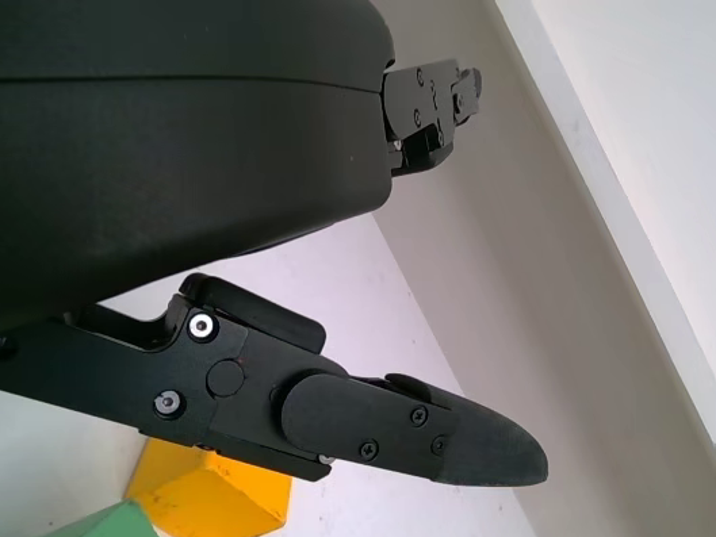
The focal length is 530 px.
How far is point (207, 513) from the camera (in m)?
0.206
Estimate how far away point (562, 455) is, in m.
0.633
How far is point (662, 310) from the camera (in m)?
0.463
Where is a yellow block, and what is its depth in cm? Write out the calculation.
Position in the image: (213, 501)
Edges: (133, 478), (281, 525)
Size in the image = sqrt((281 - 133)^2 + (525 - 478)^2) = 155 px
True size ≈ 6.2 cm
Depth = focal length * true size / size in the image = 530 * 6.2 / 155 = 21.2 cm
